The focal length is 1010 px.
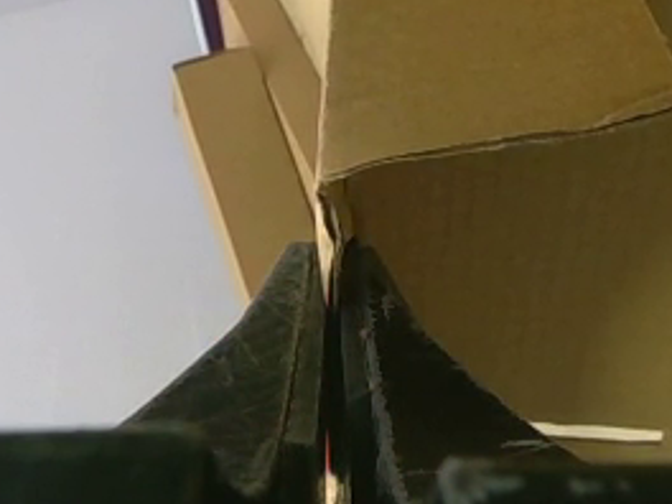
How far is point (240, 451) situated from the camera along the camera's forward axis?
3.01 inches

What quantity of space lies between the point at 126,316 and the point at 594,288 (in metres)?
0.671

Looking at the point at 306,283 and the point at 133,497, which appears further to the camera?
the point at 306,283

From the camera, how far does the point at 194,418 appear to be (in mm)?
85

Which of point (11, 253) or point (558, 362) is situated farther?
point (11, 253)

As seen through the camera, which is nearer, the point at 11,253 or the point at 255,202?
the point at 255,202

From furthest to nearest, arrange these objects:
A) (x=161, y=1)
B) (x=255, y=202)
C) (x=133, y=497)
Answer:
(x=161, y=1)
(x=255, y=202)
(x=133, y=497)

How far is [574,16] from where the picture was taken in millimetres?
133

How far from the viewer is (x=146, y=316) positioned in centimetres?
80.5

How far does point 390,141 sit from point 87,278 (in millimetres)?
719

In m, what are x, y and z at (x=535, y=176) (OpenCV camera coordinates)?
(0.031, -0.012, 0.157)

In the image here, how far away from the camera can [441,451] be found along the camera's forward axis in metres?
0.077

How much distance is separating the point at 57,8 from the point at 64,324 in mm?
289

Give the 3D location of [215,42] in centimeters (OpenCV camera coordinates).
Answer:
(-9.2, -16.1, 75.4)

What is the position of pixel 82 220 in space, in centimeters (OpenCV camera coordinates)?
(-20.8, -2.7, 82.5)

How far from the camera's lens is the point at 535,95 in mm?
123

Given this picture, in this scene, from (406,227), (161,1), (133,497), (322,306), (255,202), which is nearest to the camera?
(133,497)

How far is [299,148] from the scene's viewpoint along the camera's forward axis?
1.889 feet

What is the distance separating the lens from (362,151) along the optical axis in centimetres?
12.1

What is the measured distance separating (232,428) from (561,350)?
10.6cm

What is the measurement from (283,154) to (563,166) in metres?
0.444

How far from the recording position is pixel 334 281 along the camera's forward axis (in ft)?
0.415

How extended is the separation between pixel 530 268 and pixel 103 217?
2.292 ft
